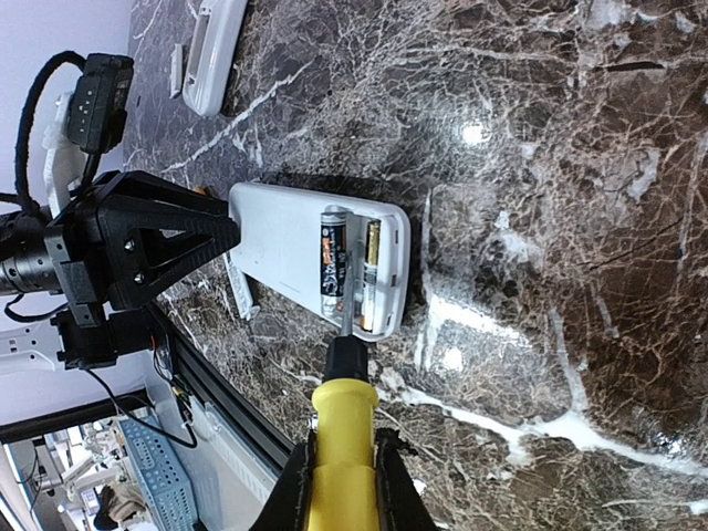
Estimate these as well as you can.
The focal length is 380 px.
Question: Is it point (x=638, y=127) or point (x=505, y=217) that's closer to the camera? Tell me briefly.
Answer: Between point (x=638, y=127) and point (x=505, y=217), the one more in the foreground is point (x=638, y=127).

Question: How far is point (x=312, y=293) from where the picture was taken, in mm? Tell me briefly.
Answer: Point (x=312, y=293) sits 167 mm from the camera.

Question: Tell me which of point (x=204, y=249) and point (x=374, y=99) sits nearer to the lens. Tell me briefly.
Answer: Comparing point (x=204, y=249) and point (x=374, y=99), the smaller distance from the camera belongs to point (x=374, y=99).

